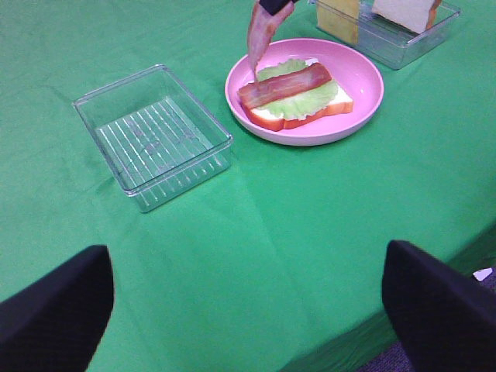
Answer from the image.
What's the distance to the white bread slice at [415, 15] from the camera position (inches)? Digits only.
23.9
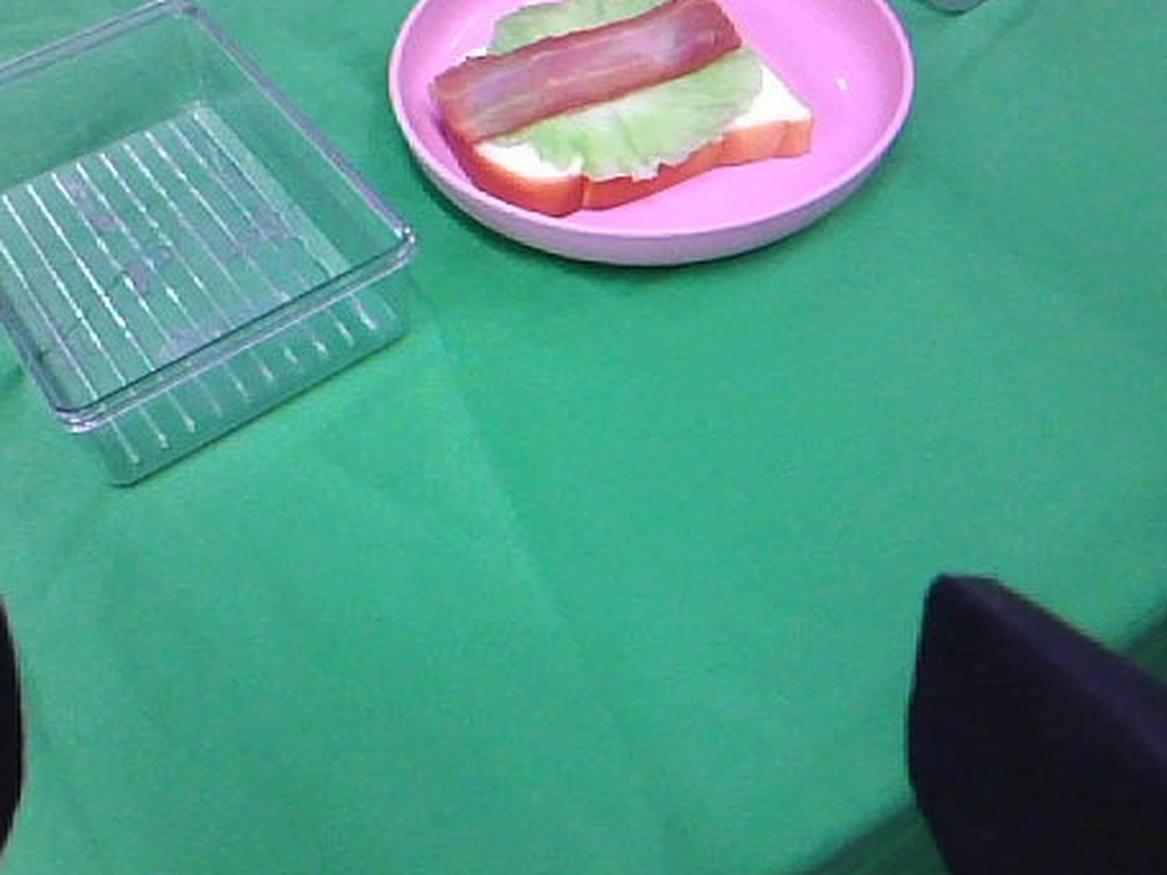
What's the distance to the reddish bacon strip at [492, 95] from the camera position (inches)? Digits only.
20.2
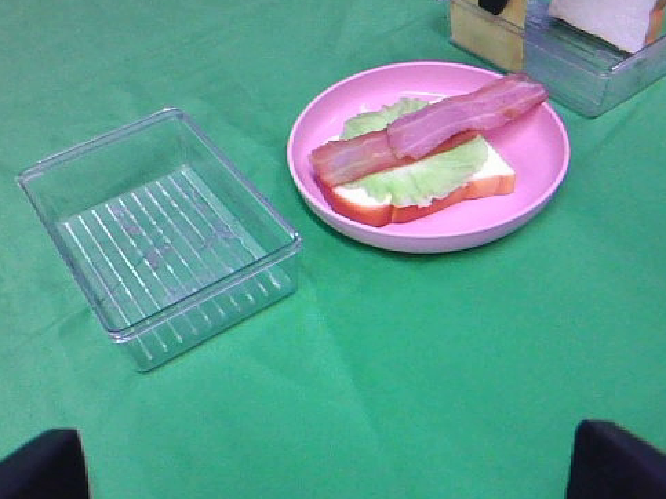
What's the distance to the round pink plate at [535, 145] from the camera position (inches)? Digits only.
20.9
